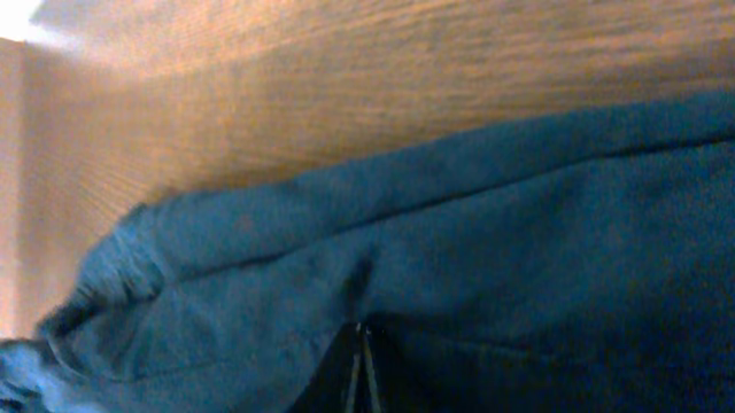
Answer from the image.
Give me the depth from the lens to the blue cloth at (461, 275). It's roughly 8.3 cm from the lens.
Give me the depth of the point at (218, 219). It's roughly 14.3 cm from the lens.
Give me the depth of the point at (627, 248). It's roughly 6.5 cm from the lens.
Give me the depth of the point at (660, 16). It's roughly 6.2 cm from the lens.
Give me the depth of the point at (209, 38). It's roughly 17.2 cm from the lens.
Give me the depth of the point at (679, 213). It's roughly 6.1 cm from the lens.
